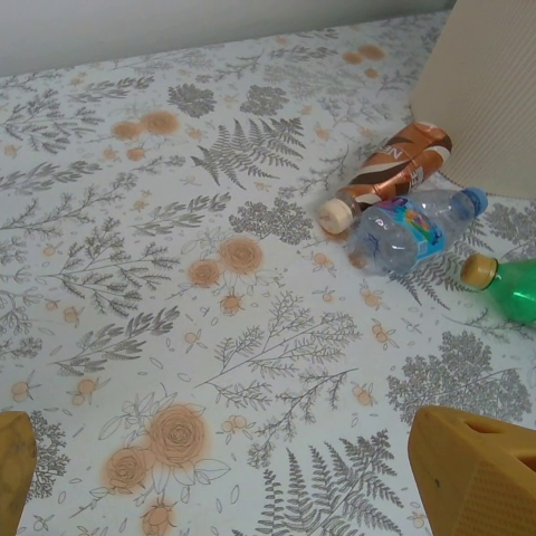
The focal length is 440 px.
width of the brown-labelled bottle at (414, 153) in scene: 4.6 cm
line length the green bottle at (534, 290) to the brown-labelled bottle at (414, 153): 16.7 cm
